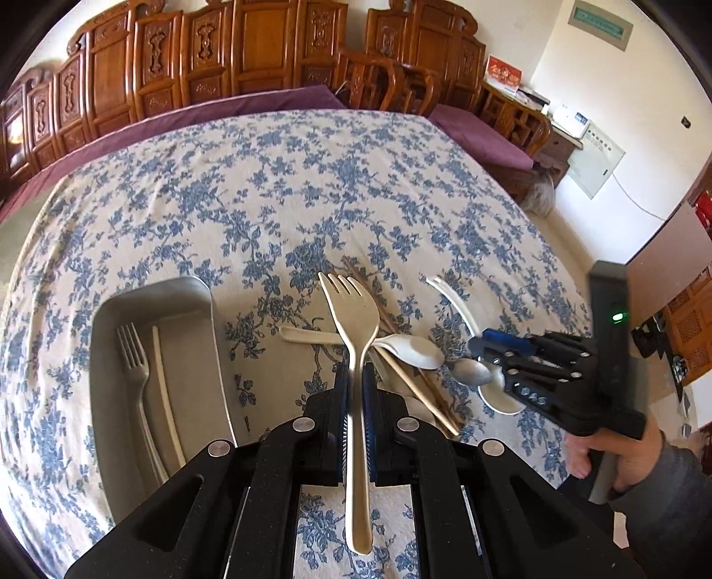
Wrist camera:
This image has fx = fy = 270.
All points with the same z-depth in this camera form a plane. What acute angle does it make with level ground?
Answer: 35 deg.
